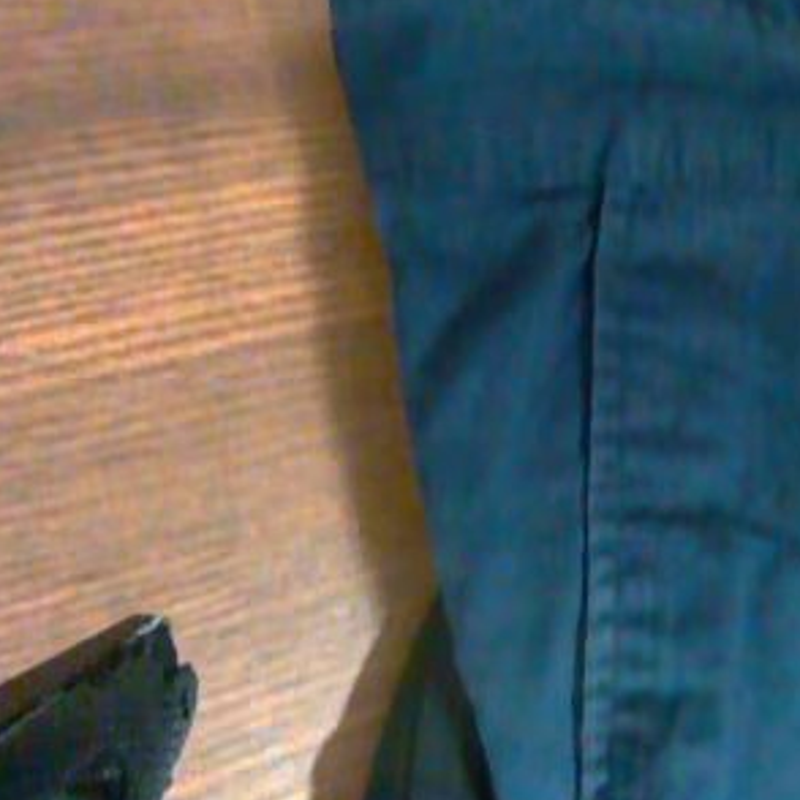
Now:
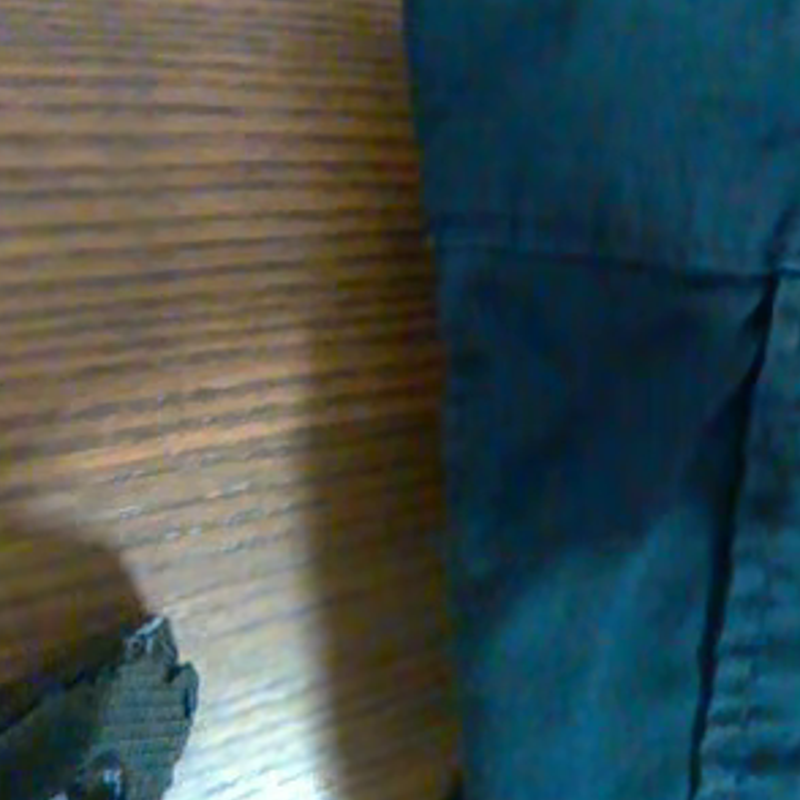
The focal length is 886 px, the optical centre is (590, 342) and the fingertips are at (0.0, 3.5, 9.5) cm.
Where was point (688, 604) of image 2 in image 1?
[566, 409]
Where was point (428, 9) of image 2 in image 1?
[344, 49]
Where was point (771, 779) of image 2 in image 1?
[646, 531]
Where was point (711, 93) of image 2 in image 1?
[534, 67]
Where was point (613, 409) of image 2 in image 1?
[498, 282]
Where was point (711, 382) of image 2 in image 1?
[563, 261]
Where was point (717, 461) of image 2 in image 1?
[575, 312]
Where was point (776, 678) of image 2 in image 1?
[642, 460]
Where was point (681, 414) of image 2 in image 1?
[546, 285]
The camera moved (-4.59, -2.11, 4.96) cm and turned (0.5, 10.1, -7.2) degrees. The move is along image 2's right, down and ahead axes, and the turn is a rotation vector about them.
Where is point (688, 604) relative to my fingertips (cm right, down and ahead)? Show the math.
Same point in image 1: (566, 409)
Lens distortion: small
Without the rotation = (566, 409) rotated by (-0.5, -10.1, 7.2) degrees = (399, 405)
Shift in x = 399 − 688 = -289 px
Pixels from centre = 399 − 590 = -191 px
Depth = (focal length × move right − pixels from centre × move ahead) / shift = (886 × (-4.59) − (-191) × 4.96) / (-289) = (-4066.74 − (-947.36)) / (-289) = -3119.38 / (-289) = 10.8 cm
Right of the camera = (x − centre x) × depth / focal length = (688 − 590) × 10.8 / 886 = 1.2 cm
Down from the camera = (y − centre y) × depth / focal length = (604 − 342) × 10.8 / 886 = 3.2 cm
Offset = (right, down, depth) − fingertips = (1.2, 3.2, 10.8) − (0.0, 3.5, 9.5) = (1.2, -0.3, 1.3) cm
Between the fingers? maybe
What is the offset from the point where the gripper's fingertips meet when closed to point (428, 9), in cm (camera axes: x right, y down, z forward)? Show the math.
Same point in image 1: (344, 49)
Lens distortion: small
Without the rotation = (344, 49) rotated by (-0.5, -10.1, 7.2) degrees = (209, -1)
Shift in x = 209 − 428 = -219 px
Pixels from centre = 209 − 590 = -381 px
Depth = (focal length × move right − pixels from centre × move ahead) / shift = (886 × (-4.59) − (-381) × 4.96) / (-219) = (-4066.74 − (-1889.76)) / (-219) = -2176.98 / (-219) = 9.9 cm
Right of the camera = (x − centre x) × depth / focal length = (428 − 590) × 9.9 / 886 = -1.8 cm
Down from the camera = (y − centre y) × depth / focal length = (9 − 342) × 9.9 / 886 = -3.7 cm
Offset = (right, down, depth) − fingertips = (-1.8, -3.7, 9.9) − (0.0, 3.5, 9.5) = (-1.8, -7.2, 0.4) cm
Between the fingers? no
